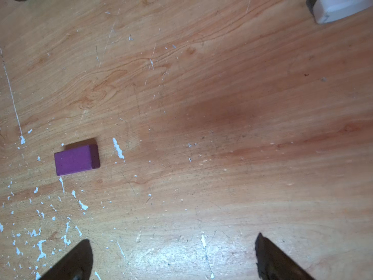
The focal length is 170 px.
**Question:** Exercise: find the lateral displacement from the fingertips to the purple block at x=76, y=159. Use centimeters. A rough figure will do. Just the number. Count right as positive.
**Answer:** -13

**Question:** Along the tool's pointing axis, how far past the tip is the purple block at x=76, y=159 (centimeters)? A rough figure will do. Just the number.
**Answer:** 13

